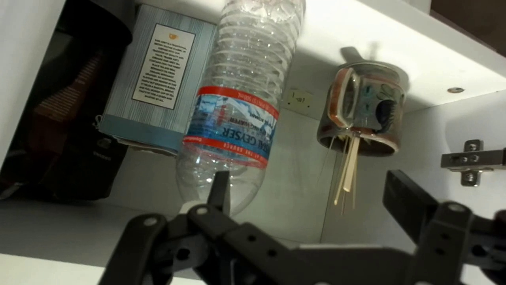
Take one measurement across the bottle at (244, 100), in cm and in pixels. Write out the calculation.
Real size: about 5.7 cm
Endpoints: (199, 89), (278, 109)
Size in the image = sqrt((278 - 199)^2 + (109 - 89)^2) = 81 px
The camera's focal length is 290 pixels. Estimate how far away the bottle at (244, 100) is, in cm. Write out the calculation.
Depth = focal length * real size / size in the image = 290 * 5.7 / 81 = 20.4 cm
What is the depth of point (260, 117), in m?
0.191
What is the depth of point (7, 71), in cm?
12.7
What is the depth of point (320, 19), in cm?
24.2
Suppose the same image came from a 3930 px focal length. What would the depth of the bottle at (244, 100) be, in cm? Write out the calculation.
Depth = focal length * real size / size in the image = 3930 * 5.7 / 81 = 276.6 cm
